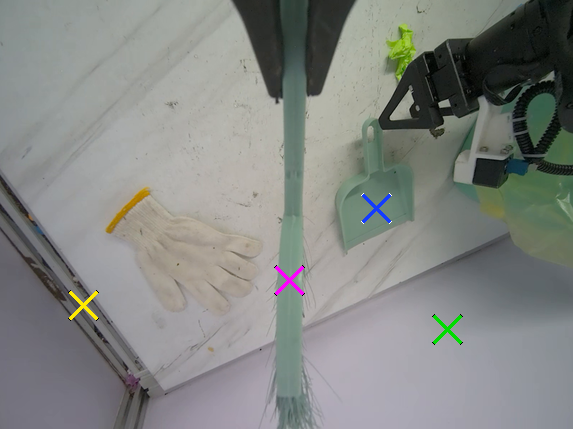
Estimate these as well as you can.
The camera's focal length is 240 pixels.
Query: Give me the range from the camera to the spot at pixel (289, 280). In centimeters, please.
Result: 9.1 centimeters
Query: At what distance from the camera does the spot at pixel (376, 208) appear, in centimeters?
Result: 42.4 centimeters
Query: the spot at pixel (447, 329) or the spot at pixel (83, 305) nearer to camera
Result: the spot at pixel (83, 305)
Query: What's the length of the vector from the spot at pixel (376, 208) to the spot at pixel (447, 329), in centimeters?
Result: 24.5 centimeters
